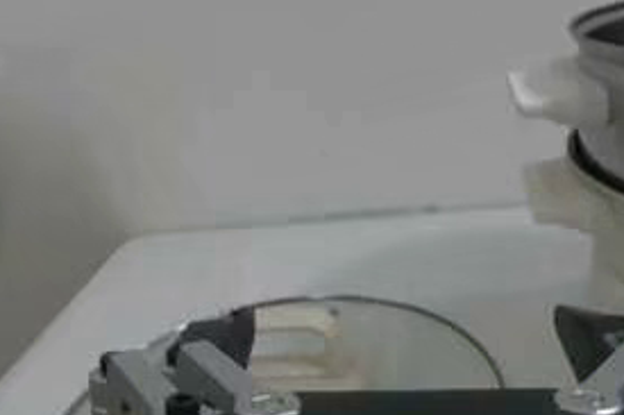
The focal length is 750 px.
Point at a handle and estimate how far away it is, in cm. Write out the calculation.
Location: (559, 96)
Edge pixels: (511, 91), (604, 91)
Apparent span = 604 - 511 = 93 px
Actual span: about 5.0 cm
Depth = focal length * actual span / apparent span = 750 * 5.0 / 93 = 40.3 cm
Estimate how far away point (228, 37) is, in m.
0.712
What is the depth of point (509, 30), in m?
0.701
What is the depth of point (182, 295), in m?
0.634
